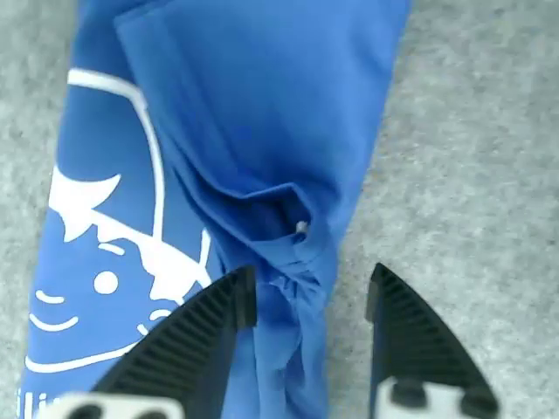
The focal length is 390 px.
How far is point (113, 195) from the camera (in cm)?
15.6
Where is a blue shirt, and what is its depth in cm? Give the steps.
Location: (263, 131)
Edge pixels: (52, 182), (344, 230)
Size in the image = √((344 − 52)² + (230 − 182)²) = 296 px
Real size ≈ 11.5 cm
Depth = focal length × real size / size in the image = 390 × 11.5 / 296 = 15.2 cm
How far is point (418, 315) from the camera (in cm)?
10.2
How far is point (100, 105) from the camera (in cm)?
14.6
